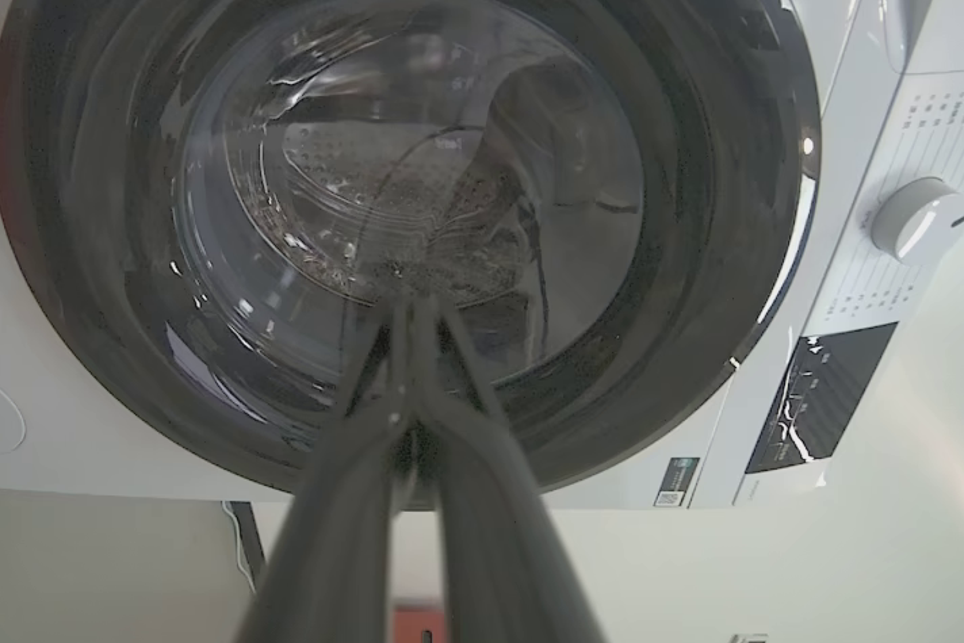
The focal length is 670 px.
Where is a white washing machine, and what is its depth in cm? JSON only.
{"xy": [233, 37], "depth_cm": 39.4}
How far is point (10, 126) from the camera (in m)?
0.387
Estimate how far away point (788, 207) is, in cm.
39.8
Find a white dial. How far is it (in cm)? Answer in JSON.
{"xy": [925, 213], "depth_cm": 43.6}
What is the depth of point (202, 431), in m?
0.503
